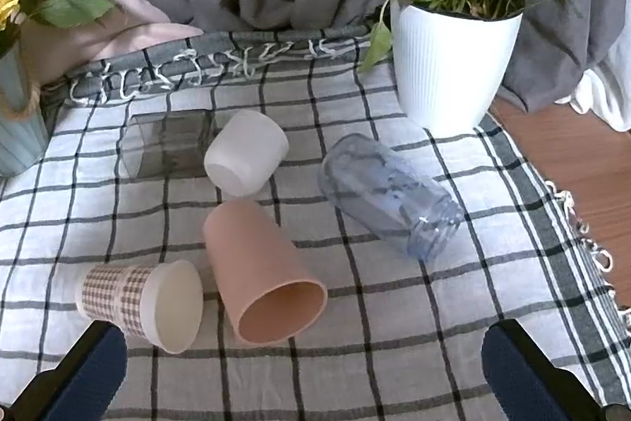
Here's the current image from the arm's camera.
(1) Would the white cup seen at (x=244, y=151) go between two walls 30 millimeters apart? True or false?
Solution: false
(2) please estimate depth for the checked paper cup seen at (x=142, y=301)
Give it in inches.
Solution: about 11.6 inches
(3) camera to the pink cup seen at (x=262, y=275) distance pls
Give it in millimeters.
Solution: about 297 millimeters
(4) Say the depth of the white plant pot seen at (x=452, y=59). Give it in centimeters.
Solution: about 38.9 centimeters
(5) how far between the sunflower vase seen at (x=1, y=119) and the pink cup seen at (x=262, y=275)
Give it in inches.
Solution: about 15.1 inches
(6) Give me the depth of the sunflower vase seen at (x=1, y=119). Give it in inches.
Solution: about 16.6 inches
